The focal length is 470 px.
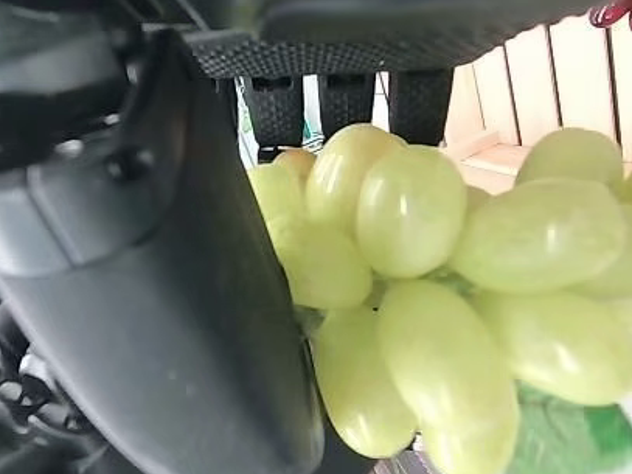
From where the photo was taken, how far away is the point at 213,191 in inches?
2.50

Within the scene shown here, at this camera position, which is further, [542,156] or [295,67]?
[542,156]

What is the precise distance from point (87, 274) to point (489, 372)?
8.1cm

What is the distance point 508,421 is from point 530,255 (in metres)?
0.036

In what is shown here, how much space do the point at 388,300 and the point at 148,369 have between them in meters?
0.055

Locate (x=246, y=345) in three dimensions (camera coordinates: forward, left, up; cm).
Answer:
(7.8, 1.2, -1.8)

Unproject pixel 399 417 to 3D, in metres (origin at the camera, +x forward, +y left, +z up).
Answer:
(0.107, -0.018, -0.040)

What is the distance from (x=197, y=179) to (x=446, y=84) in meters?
0.088

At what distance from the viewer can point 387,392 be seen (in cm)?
10.5

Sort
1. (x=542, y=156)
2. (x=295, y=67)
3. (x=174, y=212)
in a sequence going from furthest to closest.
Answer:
(x=542, y=156), (x=295, y=67), (x=174, y=212)

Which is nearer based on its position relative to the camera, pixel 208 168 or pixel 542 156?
pixel 208 168

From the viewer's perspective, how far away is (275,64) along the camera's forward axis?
0.084m

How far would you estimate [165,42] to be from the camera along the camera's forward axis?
54mm

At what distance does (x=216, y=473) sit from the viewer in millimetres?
87

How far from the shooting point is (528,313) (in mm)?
105

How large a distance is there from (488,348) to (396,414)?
0.080ft

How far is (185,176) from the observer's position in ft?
0.191

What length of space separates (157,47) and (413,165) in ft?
0.214

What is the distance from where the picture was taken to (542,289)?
106mm

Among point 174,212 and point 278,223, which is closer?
point 174,212

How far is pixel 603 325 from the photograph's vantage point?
103 millimetres

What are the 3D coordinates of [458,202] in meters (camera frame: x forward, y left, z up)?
(0.109, -0.032, 0.008)

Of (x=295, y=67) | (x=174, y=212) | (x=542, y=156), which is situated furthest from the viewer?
(x=542, y=156)
